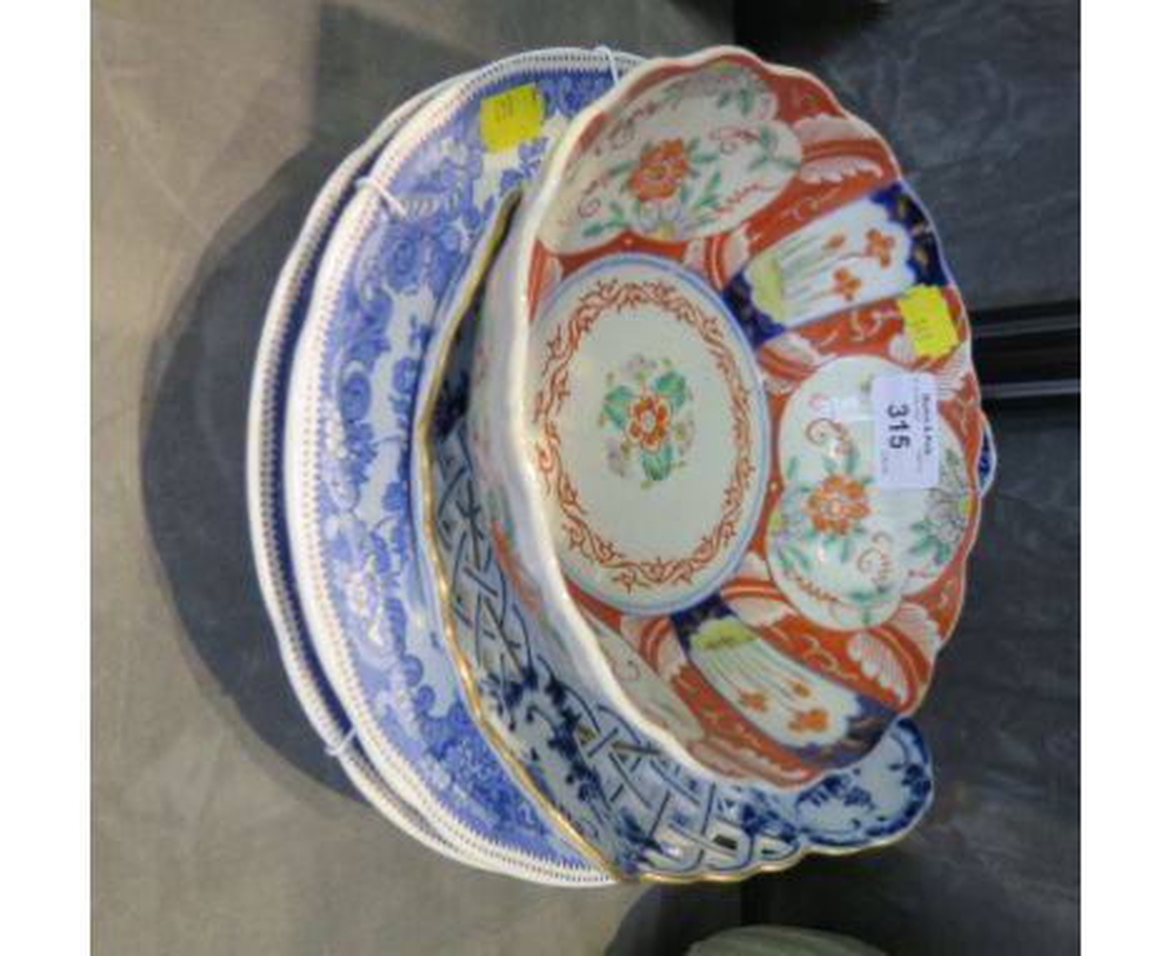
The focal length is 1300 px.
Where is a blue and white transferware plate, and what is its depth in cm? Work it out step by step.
Position in the image: (376, 456)
Endpoints: (414, 802), (429, 103)
Apparent span = √((429 − 414)² + (802 − 103)²) = 699 px
Real span ≈ 20.2 cm
Distance from the camera = focal length × real span ÷ apparent span = 1300 × 20.2 ÷ 699 = 37.6 cm
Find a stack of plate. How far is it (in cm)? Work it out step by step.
Position in the image: (601, 469)
Endpoints: (594, 56), (639, 874)
Apparent span = √((639 − 594)² + (874 − 56)²) = 819 px
Real span ≈ 26.1 cm
Distance from the camera = focal length × real span ÷ apparent span = 1300 × 26.1 ÷ 819 = 41.4 cm
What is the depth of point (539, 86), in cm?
41.0
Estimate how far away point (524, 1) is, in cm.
53.6
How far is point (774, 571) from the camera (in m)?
0.47
